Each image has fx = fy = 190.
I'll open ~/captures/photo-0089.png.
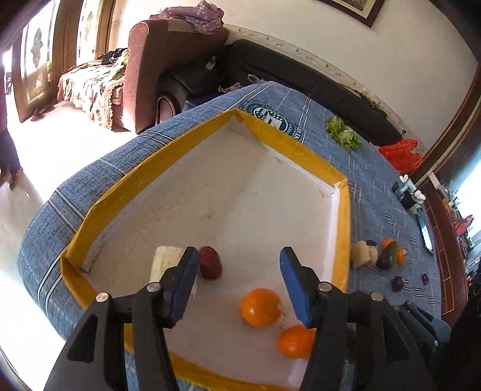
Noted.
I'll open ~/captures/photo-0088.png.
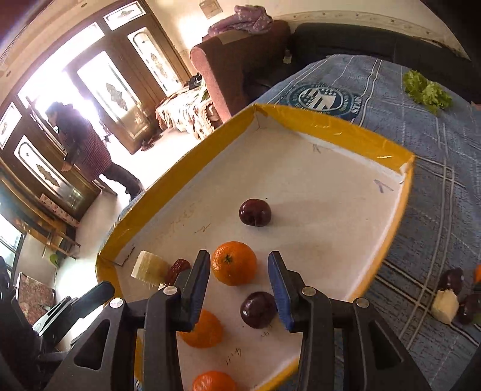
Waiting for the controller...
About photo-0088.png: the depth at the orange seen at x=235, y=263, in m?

0.135 m.

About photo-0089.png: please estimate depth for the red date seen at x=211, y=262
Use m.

0.150 m.

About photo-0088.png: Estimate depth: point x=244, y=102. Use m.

1.222 m.

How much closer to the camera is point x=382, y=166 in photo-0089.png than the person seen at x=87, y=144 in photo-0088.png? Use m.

0.573 m.

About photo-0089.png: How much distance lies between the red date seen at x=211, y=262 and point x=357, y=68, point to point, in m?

1.851 m.

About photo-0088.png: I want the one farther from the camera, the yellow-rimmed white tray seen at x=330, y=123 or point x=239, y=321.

The yellow-rimmed white tray seen at x=330, y=123.

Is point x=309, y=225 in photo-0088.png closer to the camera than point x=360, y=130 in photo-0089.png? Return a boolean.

True

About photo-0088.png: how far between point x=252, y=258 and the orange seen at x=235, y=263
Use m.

0.015 m.

